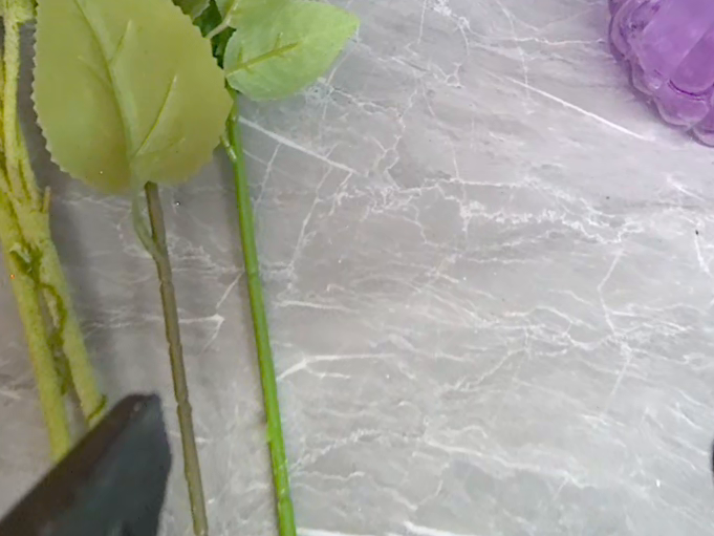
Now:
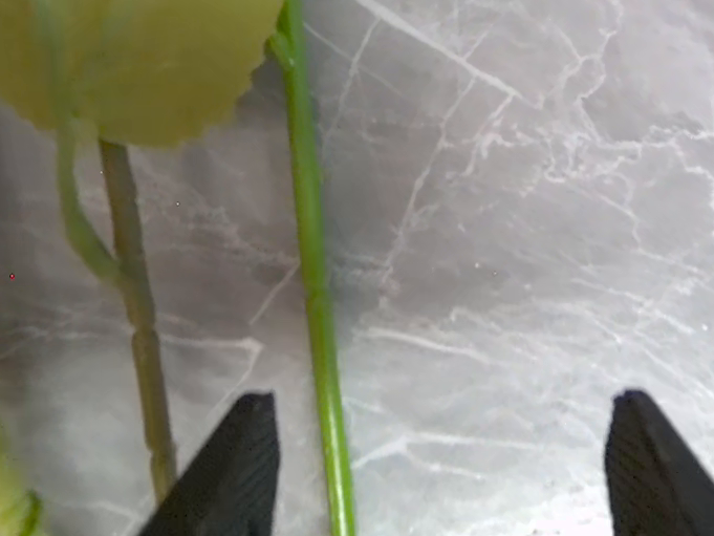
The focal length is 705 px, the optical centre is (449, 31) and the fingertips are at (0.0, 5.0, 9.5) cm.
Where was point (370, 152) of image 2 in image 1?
[279, 209]
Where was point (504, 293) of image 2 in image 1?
[355, 273]
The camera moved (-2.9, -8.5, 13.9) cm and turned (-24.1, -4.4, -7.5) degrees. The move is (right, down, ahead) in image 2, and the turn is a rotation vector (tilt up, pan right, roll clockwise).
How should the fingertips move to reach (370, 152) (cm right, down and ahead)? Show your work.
Match in image 1: (279, 209)
Lens distortion: small
Corrected for the turn = (279, 209) rotated by (24.1, 4.4, 7.5) degrees = (336, -112)
Disparity in y = -112 − 152 = -264 px
Pixels from centre = -112 − 31 = -143 px
Depth = (focal length × move down − pixels from centre × move ahead) ÷ disparity = (705 × (-8.5) − (-143) × 13.9) ÷ (-264) = (-5992.5 − (-1987.7)) ÷ (-264) = -4004.8 ÷ (-264) = 15.2 cm
Right of the camera = (x − centre x) × depth ÷ focal length = (370 − 449) × 15.2 ÷ 705 = -1.7 cm
Down from the camera = (y − centre y) × depth ÷ focal length = (152 − 31) × 15.2 ÷ 705 = 2.6 cm
From the fingertips = (right, down, depth) − fingertips = (-1.7, 2.6, 15.2) − (0.0, 5.0, 9.5) = (-1.7, -2.4, 5.7) cm
Between the fingers? no
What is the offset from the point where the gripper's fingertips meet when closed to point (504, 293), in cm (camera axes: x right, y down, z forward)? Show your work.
Match in image 1: (355, 273)
Lens distortion: small
Corrected for the turn = (355, 273) rotated by (24.1, 4.4, 7.5) degrees = (403, -43)
Disparity in y = -43 − 293 = -336 px
Pixels from centre = -43 − 31 = -74 px
Depth = (focal length × move down − pixels from centre × move ahead) ÷ disparity = (705 × (-8.5) − (-74) × 13.9) ÷ (-336) = (-5992.5 − (-1028.6)) ÷ (-336) = -4963.9 ÷ (-336) = 14.8 cm
Right of the camera ≈ 1.2 cm
Down from the camera ≈ 5.2 cm
From the fingertips = (right, down, depth) − fingertips = (1.2, 5.2, 14.8) − (0.0, 5.0, 9.5) = (1.2, 0.2, 5.3) cm
Between the fingers? no
